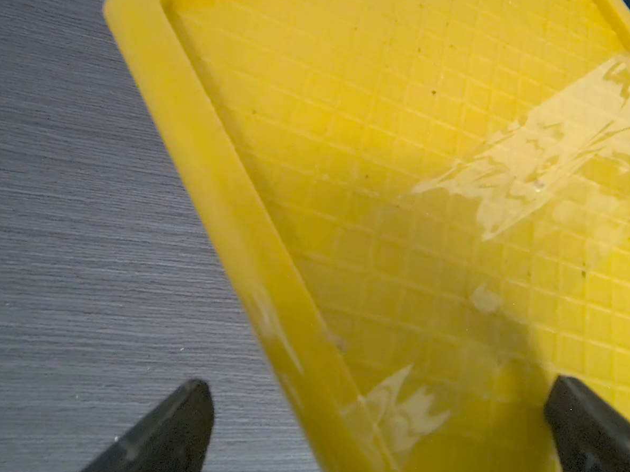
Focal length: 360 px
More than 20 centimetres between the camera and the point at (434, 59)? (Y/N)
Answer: N.
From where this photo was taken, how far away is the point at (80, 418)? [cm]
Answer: 27.8 centimetres.
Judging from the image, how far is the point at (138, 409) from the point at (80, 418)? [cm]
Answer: 3.4 centimetres.
